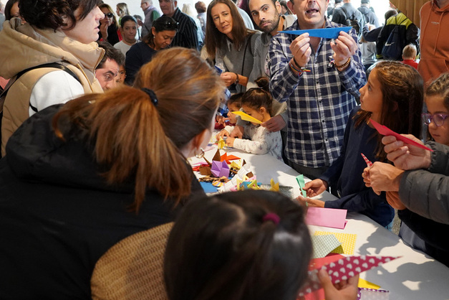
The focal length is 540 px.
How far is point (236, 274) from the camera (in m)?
0.78
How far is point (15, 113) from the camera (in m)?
1.40
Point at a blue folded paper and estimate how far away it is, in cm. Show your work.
Pixel: (319, 32)
Opposite edges: (283, 31), (351, 28)
Apparent span = sqrt((351 - 283)^2 + (31 - 28)^2) = 68 px
Actual span ≈ 23.0 cm
Distance = focal length * actual span / apparent span = 540 * 23.0 / 68 = 182.6 cm
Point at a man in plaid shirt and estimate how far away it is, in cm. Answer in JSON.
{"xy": [314, 78], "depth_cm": 203.6}
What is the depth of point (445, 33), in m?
2.67
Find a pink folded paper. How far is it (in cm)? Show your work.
Pixel: (343, 270)
Opposite edges: (300, 291), (397, 256)
Apparent span = sqrt((397 - 300)^2 + (291 - 256)^2) = 103 px
Actual span ≈ 18.7 cm
Distance = focal length * actual span / apparent span = 540 * 18.7 / 103 = 98.0 cm
